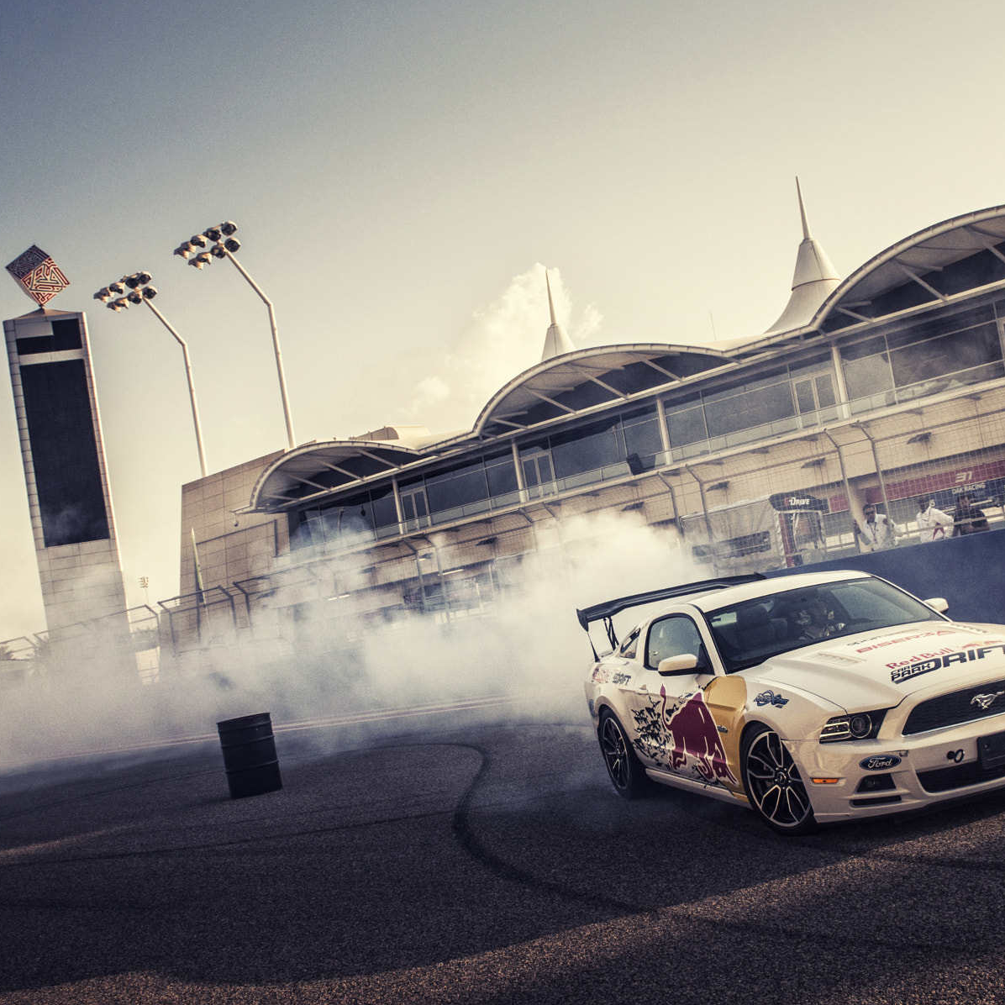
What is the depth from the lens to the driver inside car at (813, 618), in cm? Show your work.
Opposite edges: (798, 604), (827, 638)
Physical span parallel to the image plane ≈ 29.0 cm
Span in the image = √((827 - 798)² + (638 - 604)²) = 45 px
Focal length ≈ 1050 px
Depth = focal length · physical span / span in the image = 1050 · 29.0 / 45 = 676.7 cm
